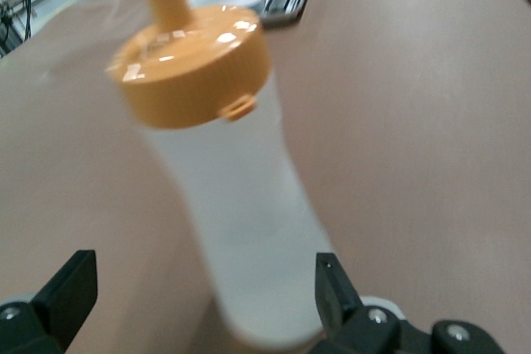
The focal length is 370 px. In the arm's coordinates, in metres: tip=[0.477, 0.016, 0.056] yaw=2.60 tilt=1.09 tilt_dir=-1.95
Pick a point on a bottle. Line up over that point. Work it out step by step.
Bottle: at (232, 210)
Where the gripper would land: (247, 324)
Gap right in the picture ≈ 0.013 m, after correcting for the viewing angle (in raw pixels, the point is left of the landing spot)
Gap up in the picture ≈ 0.019 m
Picture right, in the arm's axes = (cos(yaw), sin(yaw)) = (cos(2.60), sin(2.60)) = (-0.857, 0.516)
Picture up, in the arm's axes = (-sin(yaw), cos(yaw)) = (-0.516, -0.857)
Move = gap right × picture right + gap up × picture up = 0.013 × (-0.857, 0.516) + 0.019 × (-0.516, -0.857) = (-0.021, -0.010) m
New position = tip + move = (0.477, 0.016) + (-0.021, -0.010) = (0.456, 0.006) m
Length of the move = √((-0.021)² + (-0.010)²) = 0.023 m
Lined up before moving (within 0.02 m)? 0.023 ≥ 0.02, so no
